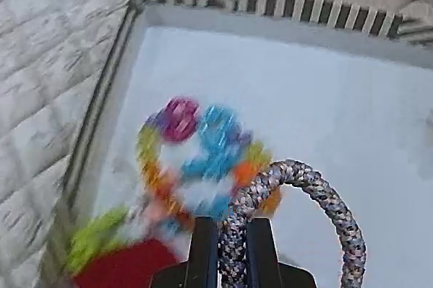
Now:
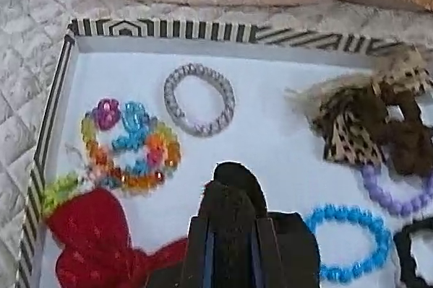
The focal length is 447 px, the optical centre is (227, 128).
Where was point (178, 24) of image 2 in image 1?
[291, 0]
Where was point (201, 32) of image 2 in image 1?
[323, 16]
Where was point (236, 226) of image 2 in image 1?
moved
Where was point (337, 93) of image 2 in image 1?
out of view
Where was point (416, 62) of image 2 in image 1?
out of view
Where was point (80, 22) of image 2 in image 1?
out of view
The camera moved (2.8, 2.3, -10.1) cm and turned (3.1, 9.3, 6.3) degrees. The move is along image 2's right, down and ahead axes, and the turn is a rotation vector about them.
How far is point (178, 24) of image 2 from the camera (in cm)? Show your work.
In image 1: (291, 0)
Lens distortion: too large to triangulate
Depth by eye ≈ 33.9 cm
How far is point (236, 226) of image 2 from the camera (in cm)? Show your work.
In image 1: it moved, so can't triangulate
Depth by eye ≈ 11.5 cm
